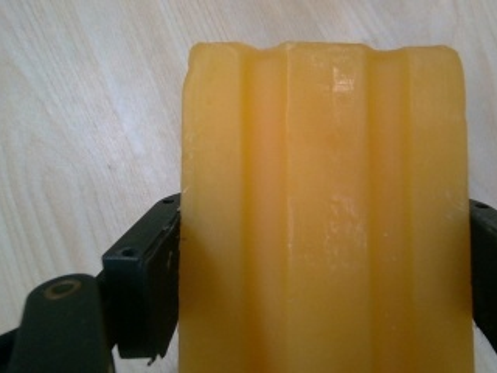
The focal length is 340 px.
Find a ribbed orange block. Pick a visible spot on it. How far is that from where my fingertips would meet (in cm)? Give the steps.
Where the fingertips would meet: at (311, 206), depth ≈ 11.2 cm
Ribbed orange block: at (325, 275), depth ≈ 7.4 cm
Ahead = object depth - fingertip depth = 7.4 - 11.2 = -3.8 cm
Right of the fingertips ≈ 0.0 cm
Down from the fingertips ≈ 1.3 cm
Total distance = √(ahead² + right² + down²) = √((-3.8)² + 0.0² + 1.3²) = 4.0 cm
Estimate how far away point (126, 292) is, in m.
0.064
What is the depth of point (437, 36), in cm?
14.7
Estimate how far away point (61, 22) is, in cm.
14.5
